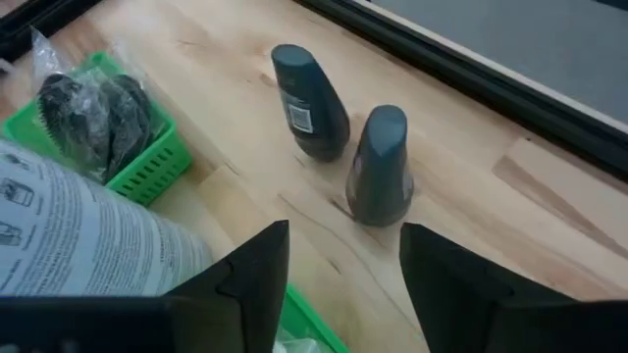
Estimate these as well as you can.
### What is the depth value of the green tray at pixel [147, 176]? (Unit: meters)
0.261 m

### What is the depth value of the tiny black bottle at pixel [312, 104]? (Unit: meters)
0.200 m

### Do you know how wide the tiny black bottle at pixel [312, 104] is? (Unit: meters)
0.037 m

